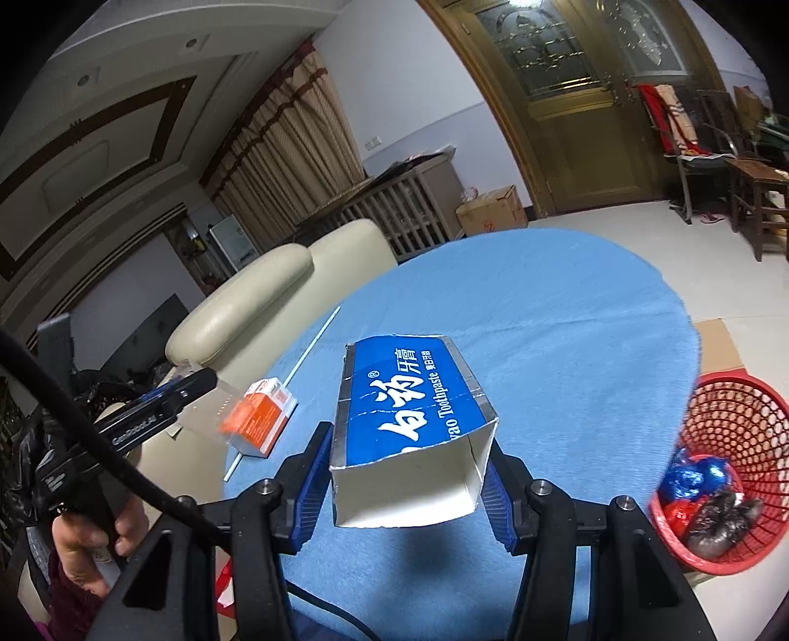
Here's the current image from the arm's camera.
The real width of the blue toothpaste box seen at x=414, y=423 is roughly 5.2 cm.
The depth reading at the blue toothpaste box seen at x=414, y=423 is 9.4 cm.
